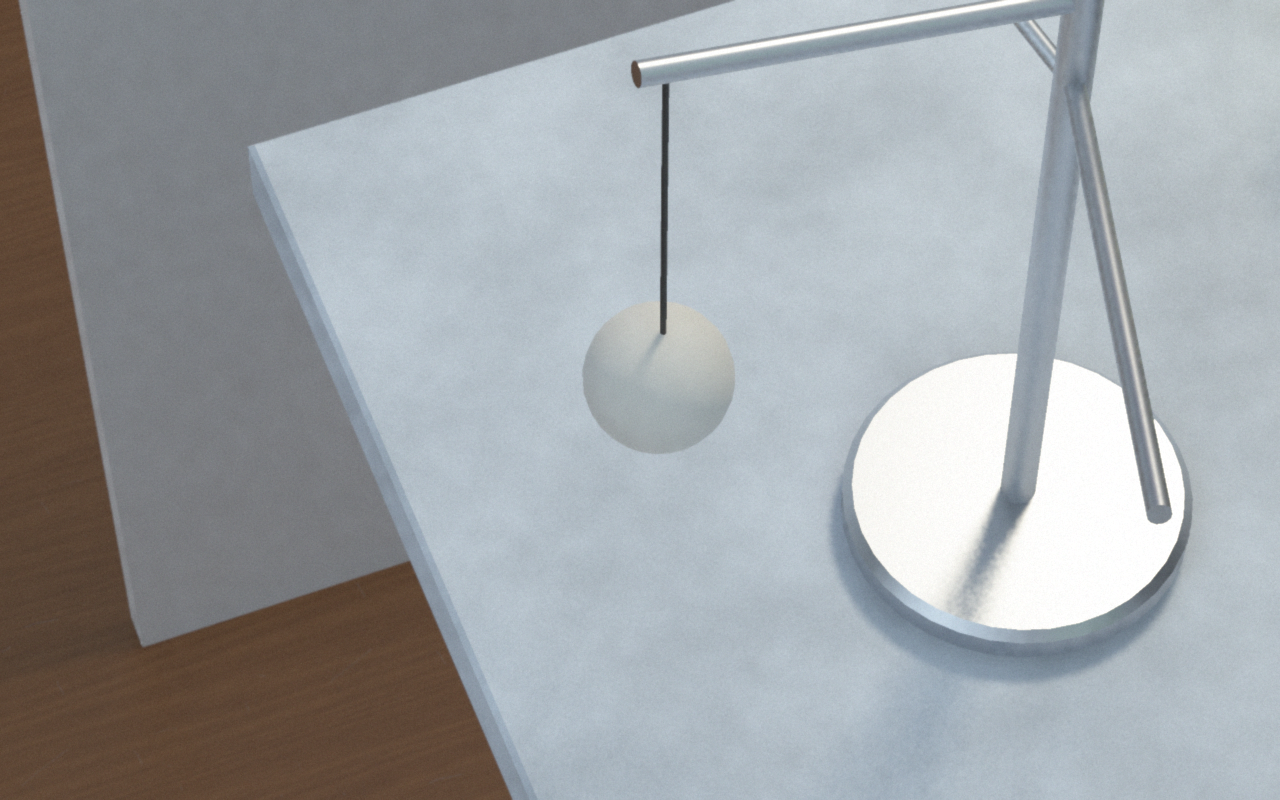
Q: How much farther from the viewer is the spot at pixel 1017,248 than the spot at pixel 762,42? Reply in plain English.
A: Close to 1.0 feet.
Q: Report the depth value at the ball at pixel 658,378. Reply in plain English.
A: Roughly 3.8 feet from the viewpoint.
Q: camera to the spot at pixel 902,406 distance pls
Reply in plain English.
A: Roughly 4.3 feet from the viewpoint.
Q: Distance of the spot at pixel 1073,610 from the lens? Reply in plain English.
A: It's about 4.2 feet away.
